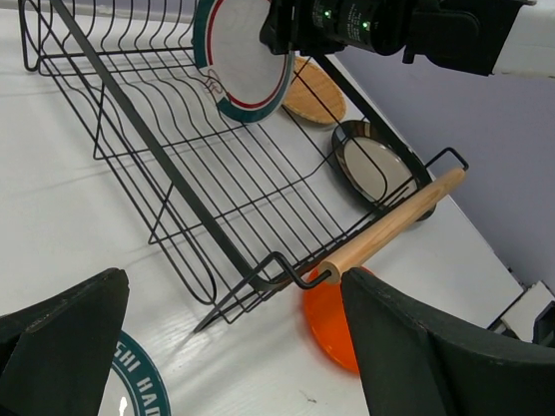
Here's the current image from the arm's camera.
1. Tell me the gap between the fingertips and the green-rimmed plate at (245, 56).
Roughly 0.442 metres
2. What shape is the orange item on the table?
It looks round, like a plate or shallow dish.
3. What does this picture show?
A black wire dish rack with a wooden handle stands on a white table with several plates around it, while a robot arm reaches in from the top.
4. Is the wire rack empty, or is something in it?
A plate is in it
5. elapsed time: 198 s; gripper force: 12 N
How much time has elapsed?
198 s
